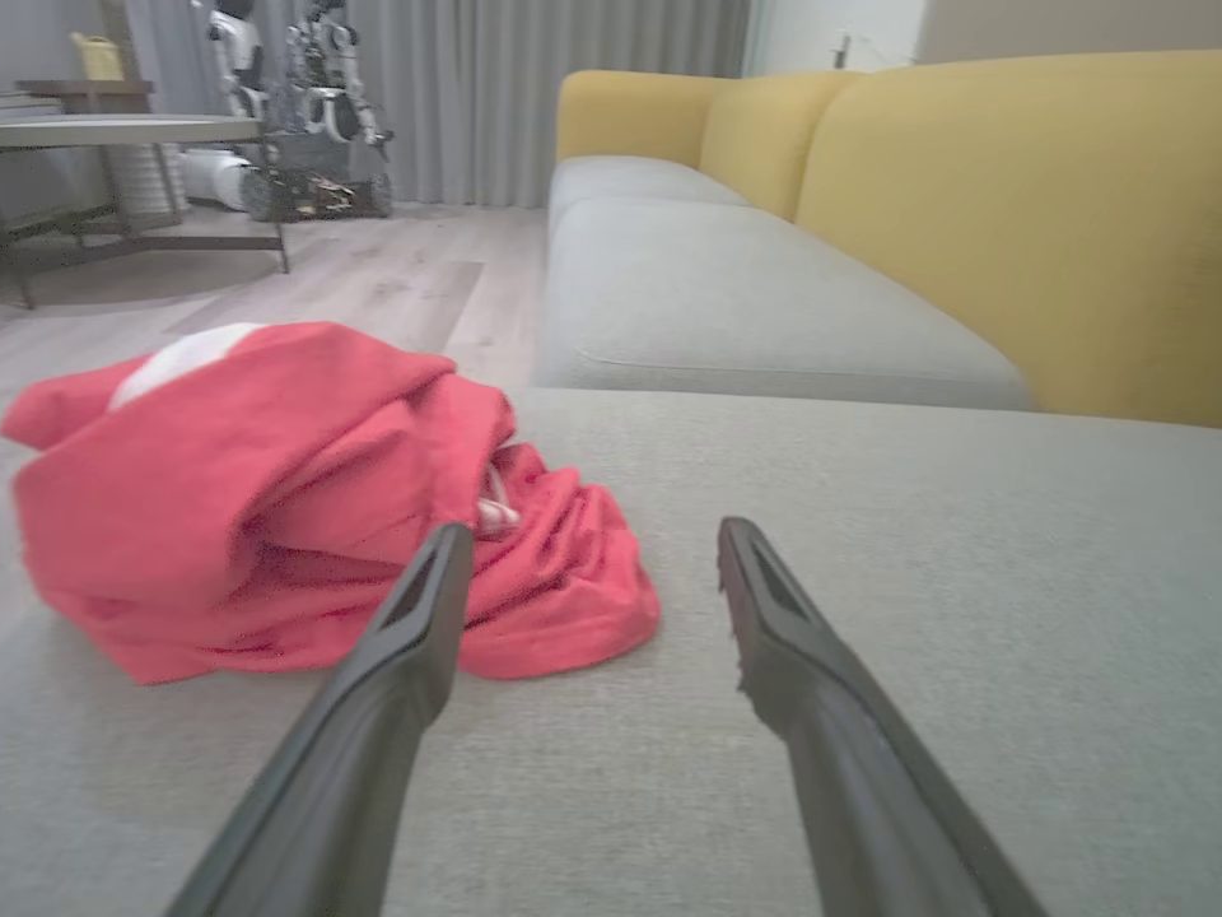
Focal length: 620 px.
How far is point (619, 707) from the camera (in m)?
0.23
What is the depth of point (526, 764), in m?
0.21
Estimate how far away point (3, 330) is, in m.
1.53
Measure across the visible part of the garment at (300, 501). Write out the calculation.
Real size ≈ 22.0 cm
Edge pixels: (14, 505), (612, 498)
Size in the image = √((612 - 14)² + (505 - 498)²) = 598 px
